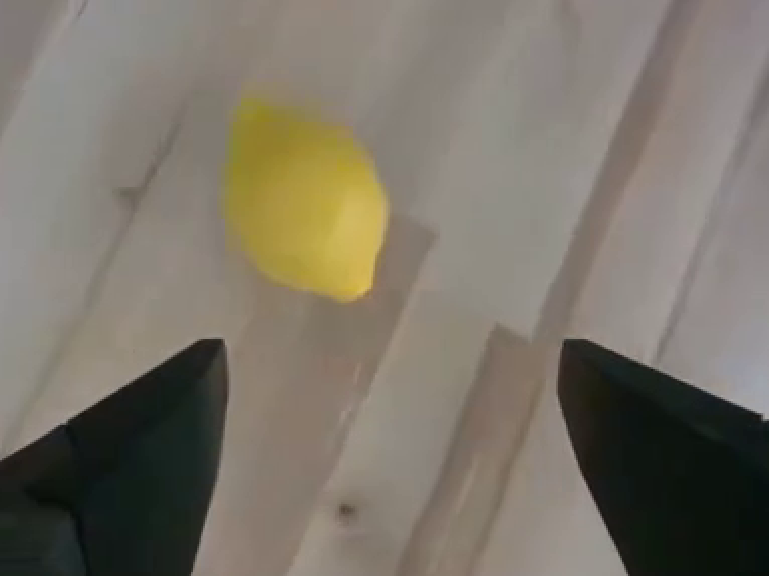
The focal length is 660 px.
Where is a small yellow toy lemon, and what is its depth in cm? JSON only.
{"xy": [304, 197], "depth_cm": 17.2}
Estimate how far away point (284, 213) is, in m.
0.173
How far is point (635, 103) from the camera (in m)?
0.222
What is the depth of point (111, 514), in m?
0.063
